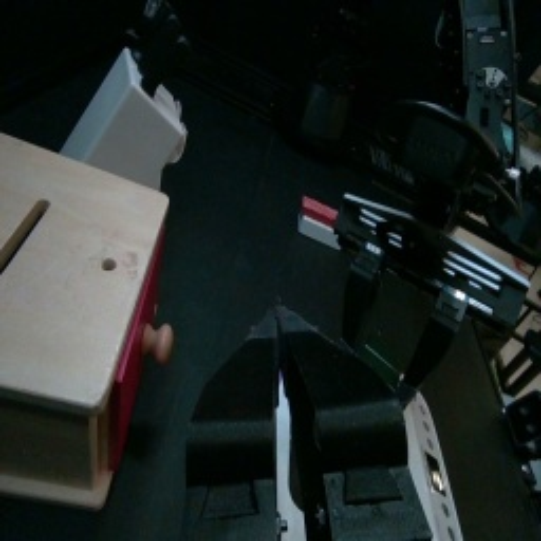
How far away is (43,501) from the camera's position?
0.201m

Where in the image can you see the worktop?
(233, 191)

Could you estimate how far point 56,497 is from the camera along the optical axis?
200mm

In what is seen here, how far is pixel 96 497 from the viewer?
8.10 inches

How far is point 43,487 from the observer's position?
0.656 ft

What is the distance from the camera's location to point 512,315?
0.787ft

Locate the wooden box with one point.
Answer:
[75, 296]

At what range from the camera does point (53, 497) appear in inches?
7.87
